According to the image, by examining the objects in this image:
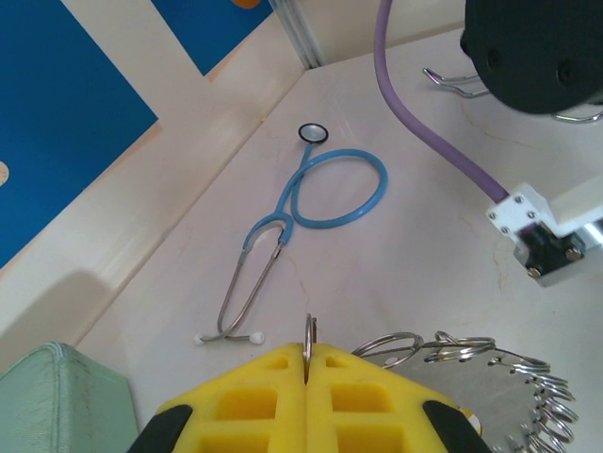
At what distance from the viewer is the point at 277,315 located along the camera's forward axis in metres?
0.362

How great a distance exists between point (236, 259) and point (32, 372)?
0.226 metres

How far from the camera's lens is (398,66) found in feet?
2.013

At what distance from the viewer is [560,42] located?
0.328 ft

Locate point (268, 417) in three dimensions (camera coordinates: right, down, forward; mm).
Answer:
(-6, 36, 68)

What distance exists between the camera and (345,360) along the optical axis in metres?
0.081

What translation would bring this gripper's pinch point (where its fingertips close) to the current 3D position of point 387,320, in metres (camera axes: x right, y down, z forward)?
(0.068, 0.042, 0.208)

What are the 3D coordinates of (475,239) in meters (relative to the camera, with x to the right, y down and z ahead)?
(0.147, 0.011, 0.313)

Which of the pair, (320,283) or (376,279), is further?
(320,283)

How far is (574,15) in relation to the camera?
94 mm

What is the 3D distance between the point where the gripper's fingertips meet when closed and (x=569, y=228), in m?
0.140

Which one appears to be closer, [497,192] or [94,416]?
[497,192]

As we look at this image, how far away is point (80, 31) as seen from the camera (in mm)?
519

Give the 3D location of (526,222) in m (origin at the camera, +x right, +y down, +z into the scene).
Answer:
(0.104, -0.002, 0.170)

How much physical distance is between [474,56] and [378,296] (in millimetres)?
226

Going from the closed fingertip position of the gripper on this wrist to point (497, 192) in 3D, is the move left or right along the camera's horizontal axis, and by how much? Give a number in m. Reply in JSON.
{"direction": "right", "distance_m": 0.091}

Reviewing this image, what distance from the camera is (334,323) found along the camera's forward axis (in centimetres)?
32.4

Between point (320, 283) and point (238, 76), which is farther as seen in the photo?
point (238, 76)

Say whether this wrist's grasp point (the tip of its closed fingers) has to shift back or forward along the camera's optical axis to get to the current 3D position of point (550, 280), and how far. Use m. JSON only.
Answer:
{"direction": "forward", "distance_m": 0.085}

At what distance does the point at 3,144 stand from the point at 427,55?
2.018 feet

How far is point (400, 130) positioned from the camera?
479 millimetres

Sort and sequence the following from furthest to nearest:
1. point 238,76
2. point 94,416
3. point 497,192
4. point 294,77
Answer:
point 294,77, point 238,76, point 94,416, point 497,192

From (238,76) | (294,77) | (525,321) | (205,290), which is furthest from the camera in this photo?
(294,77)

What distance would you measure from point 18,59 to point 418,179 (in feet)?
1.700

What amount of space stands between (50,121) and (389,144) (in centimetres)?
45.6

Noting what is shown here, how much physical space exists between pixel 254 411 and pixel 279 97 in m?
0.810

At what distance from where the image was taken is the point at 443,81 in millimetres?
501
